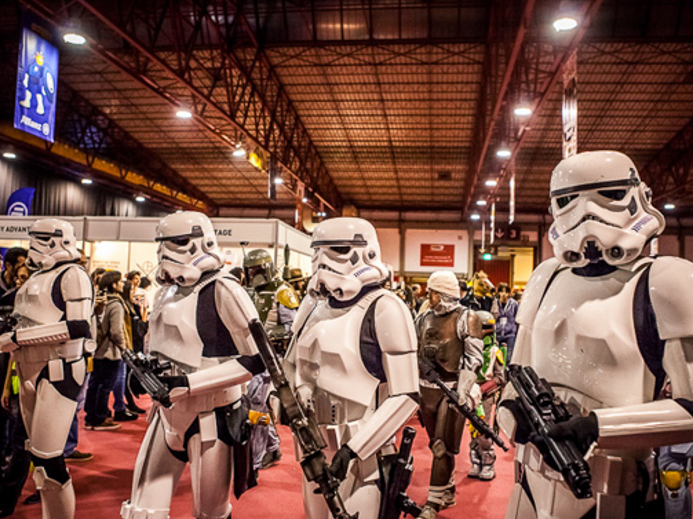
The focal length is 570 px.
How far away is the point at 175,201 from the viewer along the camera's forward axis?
23828mm

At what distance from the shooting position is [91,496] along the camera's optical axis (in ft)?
15.6

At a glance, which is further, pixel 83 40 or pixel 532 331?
pixel 83 40

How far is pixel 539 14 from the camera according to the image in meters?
10.3

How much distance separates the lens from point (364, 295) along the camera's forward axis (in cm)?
256

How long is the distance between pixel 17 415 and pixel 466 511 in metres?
3.53

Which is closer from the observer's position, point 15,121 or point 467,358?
point 467,358

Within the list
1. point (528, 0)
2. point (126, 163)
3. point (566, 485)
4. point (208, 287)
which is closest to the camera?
point (566, 485)

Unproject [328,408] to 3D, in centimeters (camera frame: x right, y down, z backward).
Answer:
(-8, 63, -244)

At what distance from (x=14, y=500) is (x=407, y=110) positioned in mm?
13086

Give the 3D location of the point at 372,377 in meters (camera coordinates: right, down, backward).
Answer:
(0.11, 0.51, -2.44)

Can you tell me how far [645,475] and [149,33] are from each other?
407 inches

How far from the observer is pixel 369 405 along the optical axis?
2.41 metres

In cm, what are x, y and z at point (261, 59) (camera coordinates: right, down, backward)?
(-184, -430, -1244)

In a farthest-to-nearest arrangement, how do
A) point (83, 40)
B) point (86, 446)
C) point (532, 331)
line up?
point (83, 40), point (86, 446), point (532, 331)

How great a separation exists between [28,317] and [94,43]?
285 inches

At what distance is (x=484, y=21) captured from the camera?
436 inches

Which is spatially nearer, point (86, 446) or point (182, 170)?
point (86, 446)

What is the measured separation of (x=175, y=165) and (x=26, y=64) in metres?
14.4

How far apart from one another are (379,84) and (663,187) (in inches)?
412

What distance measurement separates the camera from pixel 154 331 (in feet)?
9.69

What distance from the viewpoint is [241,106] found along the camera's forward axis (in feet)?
53.1

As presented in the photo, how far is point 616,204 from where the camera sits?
181 cm
